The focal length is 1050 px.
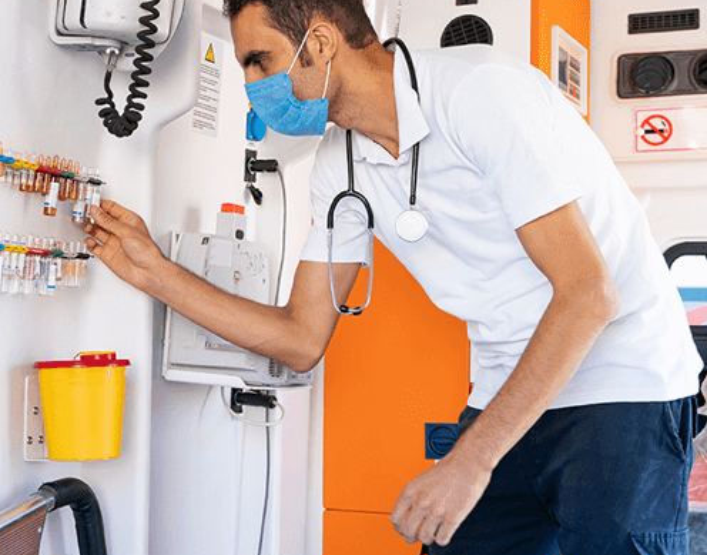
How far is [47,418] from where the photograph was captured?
2.20 m

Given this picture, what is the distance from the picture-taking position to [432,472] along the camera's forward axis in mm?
1827

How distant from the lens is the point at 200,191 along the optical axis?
9.10ft

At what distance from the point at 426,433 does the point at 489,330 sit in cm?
61

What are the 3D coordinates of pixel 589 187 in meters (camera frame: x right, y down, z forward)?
(0.45, -0.17, 2.05)

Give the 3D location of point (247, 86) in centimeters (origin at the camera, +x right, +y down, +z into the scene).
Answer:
(-22, -39, 219)

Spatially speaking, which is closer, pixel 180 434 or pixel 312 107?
pixel 312 107

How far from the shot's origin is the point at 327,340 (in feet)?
7.95

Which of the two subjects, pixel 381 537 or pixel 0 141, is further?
pixel 381 537

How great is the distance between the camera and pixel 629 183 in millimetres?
3871

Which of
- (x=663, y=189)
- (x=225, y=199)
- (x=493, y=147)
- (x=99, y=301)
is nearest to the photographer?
(x=493, y=147)

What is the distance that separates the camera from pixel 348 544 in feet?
9.11

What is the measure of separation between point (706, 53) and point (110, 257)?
239cm

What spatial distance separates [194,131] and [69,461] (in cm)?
92

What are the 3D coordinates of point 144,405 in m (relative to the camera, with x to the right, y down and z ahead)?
(-0.48, 0.30, 2.40)

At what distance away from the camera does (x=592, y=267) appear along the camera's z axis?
188 cm

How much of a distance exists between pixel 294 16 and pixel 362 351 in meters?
0.98

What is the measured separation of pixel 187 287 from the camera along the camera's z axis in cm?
236

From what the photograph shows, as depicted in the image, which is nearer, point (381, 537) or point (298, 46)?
point (298, 46)

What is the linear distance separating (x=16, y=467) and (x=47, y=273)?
0.43 metres

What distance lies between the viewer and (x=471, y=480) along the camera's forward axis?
180cm

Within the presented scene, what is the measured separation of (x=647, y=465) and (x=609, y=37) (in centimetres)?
229

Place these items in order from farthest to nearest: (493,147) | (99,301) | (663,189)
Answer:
(663,189) → (99,301) → (493,147)
